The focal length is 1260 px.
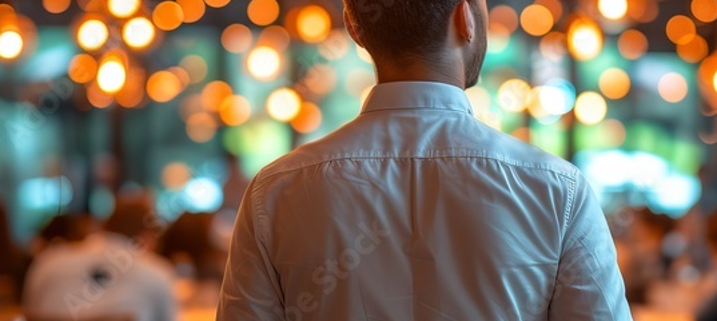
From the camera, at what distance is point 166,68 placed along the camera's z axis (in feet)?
52.3

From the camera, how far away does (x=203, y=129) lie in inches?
660

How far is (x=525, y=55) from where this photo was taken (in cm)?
1625

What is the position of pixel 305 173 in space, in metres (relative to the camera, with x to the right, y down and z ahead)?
(-0.07, 0.02, 1.78)

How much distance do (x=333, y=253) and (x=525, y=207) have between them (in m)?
0.27

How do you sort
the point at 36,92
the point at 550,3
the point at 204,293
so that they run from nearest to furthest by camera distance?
the point at 204,293, the point at 550,3, the point at 36,92

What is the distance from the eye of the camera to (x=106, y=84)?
697 cm

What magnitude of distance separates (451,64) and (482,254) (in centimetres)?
28

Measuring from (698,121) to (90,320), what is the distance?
1236cm

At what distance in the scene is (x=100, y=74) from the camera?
6951mm

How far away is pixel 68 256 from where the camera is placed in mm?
6189

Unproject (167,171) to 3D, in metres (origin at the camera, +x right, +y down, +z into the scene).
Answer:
(-2.50, 0.15, 16.76)

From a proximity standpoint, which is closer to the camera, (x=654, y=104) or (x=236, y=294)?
(x=236, y=294)

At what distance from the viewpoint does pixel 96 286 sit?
233 inches

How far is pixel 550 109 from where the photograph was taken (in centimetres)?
1084

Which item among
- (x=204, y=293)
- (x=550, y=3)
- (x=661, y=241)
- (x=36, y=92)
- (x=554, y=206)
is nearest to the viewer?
(x=554, y=206)

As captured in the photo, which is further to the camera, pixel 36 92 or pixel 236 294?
pixel 36 92

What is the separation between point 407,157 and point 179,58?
14877mm

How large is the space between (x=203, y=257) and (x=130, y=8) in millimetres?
1609

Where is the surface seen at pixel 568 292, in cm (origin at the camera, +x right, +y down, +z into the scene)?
(29, 18, 172)

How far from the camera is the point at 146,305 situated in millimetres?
5880

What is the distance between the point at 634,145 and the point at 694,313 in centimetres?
1046

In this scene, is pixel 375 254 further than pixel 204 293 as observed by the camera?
No
